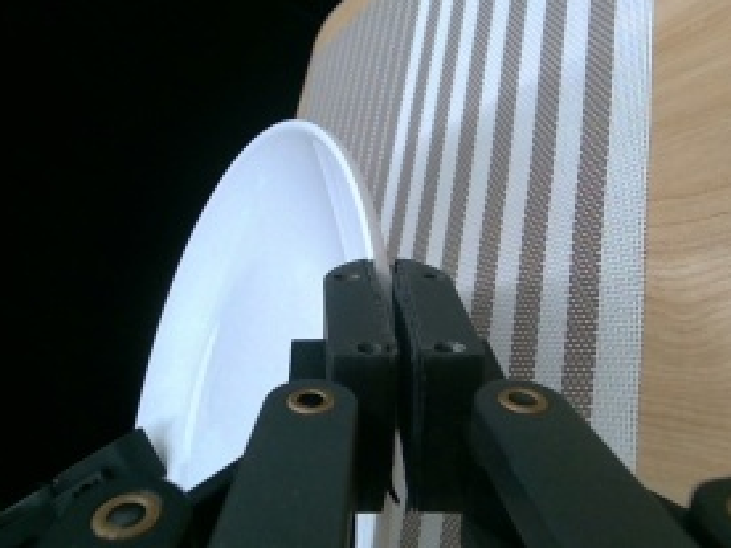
- Find the distance between the point at x=300, y=303 and the camera.
- 19.7 cm
- Please report the distance between the lens and the point at x=287, y=448.
- 6.2 cm
- whats closer to the camera the point at x=380, y=416 or the point at x=231, y=51
- the point at x=380, y=416
- Find out if the point at x=109, y=146 is farther than 50 cm from the camera
- yep
- Please compare the point at x=456, y=205 and the point at x=591, y=123 and say which is nearer to the camera.
- the point at x=591, y=123
- Estimate the true distance between the point at x=109, y=146 and the point at x=300, y=303.
- 91.1 cm
- How far is the point at x=591, y=123 located from the point at x=456, y=205?
- 6.9 cm
